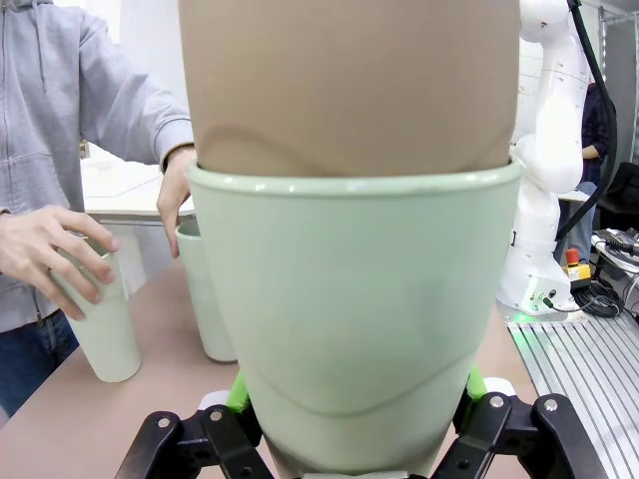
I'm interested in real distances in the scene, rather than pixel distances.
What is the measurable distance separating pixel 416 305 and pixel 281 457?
0.233 feet

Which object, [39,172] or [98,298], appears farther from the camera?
[39,172]

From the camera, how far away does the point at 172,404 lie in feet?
1.149

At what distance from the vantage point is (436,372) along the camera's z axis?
0.074 metres

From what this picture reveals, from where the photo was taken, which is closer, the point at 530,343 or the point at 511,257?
the point at 530,343

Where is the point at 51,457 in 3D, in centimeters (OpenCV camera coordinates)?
(-27.6, 21.7, 24.8)

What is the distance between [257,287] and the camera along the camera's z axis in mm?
66

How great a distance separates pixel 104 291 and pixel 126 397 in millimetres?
129

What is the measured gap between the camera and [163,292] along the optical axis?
1.880 ft

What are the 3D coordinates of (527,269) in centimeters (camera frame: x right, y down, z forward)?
(47.2, 5.4, 73.6)

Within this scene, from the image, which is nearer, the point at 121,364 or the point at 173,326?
the point at 121,364

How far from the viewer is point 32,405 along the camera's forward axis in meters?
0.304

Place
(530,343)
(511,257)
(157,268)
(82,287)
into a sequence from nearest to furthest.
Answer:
(82,287) < (530,343) < (511,257) < (157,268)

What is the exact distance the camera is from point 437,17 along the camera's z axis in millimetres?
45

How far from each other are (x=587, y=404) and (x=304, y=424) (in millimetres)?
654

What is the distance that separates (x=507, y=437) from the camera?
0.267 ft

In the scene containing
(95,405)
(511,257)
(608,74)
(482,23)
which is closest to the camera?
(482,23)

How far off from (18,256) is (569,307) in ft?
3.360

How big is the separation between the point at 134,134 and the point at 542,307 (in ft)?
2.928

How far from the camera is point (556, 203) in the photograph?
682 millimetres

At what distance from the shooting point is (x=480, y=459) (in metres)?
0.070

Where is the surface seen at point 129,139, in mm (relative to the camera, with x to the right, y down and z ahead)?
(-290, -162, 481)

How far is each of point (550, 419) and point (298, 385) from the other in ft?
0.223
